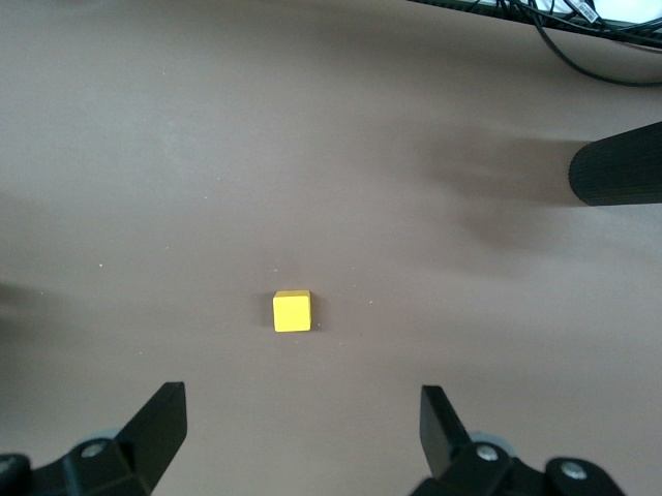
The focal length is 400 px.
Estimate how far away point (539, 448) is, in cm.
62.6
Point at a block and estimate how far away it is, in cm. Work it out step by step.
Pixel: (291, 304)
Edges: (292, 290), (292, 331)
Span in pixels = 331 - 290 = 41 px
Actual span ≈ 5.6 cm
Distance = focal length × actual span / span in pixels = 400 × 5.6 / 41 = 54.6 cm
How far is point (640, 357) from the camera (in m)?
0.613
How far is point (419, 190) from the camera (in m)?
0.595
